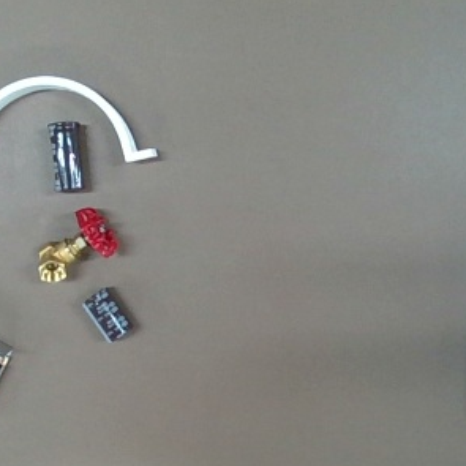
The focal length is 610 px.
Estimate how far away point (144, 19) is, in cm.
55.4
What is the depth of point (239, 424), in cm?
61.8
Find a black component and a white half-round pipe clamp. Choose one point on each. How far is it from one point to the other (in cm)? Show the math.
Black component: pixel (67, 144), depth ~ 55.5 cm
White half-round pipe clamp: pixel (3, 97), depth ~ 55.4 cm
Offset across the image ~ 7.2 cm
Depth offset = 55.5 - 55.4 = 0.1 cm
Distance = sqrt(offset across the image**2 + depth offset**2) = sqrt(7.2**2 + 0.1**2) = 7.2 cm
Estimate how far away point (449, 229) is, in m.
0.575
